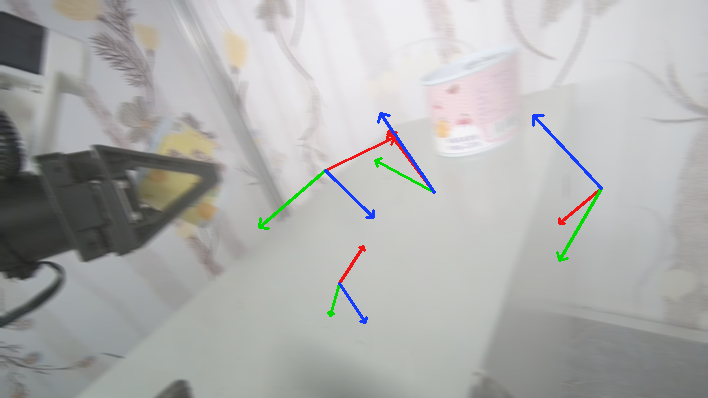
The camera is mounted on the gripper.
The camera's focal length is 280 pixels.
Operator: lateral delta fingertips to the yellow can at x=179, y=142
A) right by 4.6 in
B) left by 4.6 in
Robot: B)
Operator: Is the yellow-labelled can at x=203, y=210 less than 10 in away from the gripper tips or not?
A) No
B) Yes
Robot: B)
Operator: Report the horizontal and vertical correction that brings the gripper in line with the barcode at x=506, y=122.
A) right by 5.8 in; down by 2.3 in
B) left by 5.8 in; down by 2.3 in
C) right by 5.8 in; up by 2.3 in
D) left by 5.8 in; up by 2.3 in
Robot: C)
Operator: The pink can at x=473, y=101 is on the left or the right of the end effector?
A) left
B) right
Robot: B)
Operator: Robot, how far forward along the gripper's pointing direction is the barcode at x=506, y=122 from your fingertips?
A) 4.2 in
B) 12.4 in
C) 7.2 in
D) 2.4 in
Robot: C)
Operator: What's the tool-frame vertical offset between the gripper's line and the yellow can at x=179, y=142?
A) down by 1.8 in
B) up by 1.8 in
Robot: B)
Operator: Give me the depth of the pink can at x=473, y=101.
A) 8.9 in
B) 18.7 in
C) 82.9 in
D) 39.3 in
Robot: A)
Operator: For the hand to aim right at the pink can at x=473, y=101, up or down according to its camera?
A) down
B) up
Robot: B)
